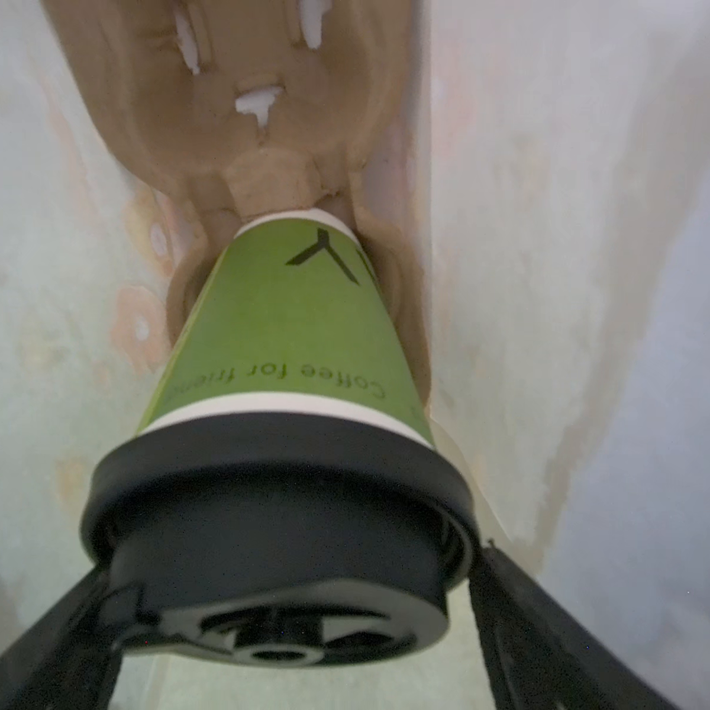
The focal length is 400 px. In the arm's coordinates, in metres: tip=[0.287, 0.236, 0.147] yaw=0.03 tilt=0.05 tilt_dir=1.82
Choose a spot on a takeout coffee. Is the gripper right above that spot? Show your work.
Takeout coffee: at (278, 320)
Going straight down, the gripper lands at: (294, 571)
Gap right in the picture ≈ -0.003 m
Gap up in the picture ≈ 0.051 m
Picture right, in the arm's axes = (cos(yaw), sin(yaw)) = (cos(0.03), sin(0.03)) = (1.000, 0.030)
Picture up, in the arm's axes = (-sin(yaw), cos(yaw)) = (-0.030, 1.000)
Move = gap right · picture right + gap up · picture up = -0.003 · (1.000, 0.030) + 0.051 · (-0.030, 1.000) = (-0.005, 0.051) m
Goal = tip + move = (0.287, 0.236) + (-0.005, 0.051) = (0.282, 0.287) m
Distance to move = √((-0.005)² + 0.051²) = 0.051 m
Lined up (within 0.02 m)? 0.051 ≥ 0.02, so no
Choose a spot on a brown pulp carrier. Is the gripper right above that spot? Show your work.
Brown pulp carrier: at (248, 92)
Going straight down, the gripper lands at: (294, 571)
Gap right in the picture ≈ -0.019 m
Gap up in the picture ≈ 0.107 m
Picture right, in the arm's axes = (cos(yaw), sin(yaw)) = (cos(0.03), sin(0.03)) = (1.000, 0.030)
Picture up, in the arm's axes = (-sin(yaw), cos(yaw)) = (-0.030, 1.000)
Move = gap right · picture right + gap up · picture up = -0.019 · (1.000, 0.030) + 0.107 · (-0.030, 1.000) = (-0.022, 0.106) m
Goal = tip + move = (0.287, 0.236) + (-0.022, 0.106) = (0.265, 0.342) m
Distance to move = √((-0.022)² + 0.106²) = 0.108 m
Lined up (within 0.02 m)? 0.108 ≥ 0.02, so no
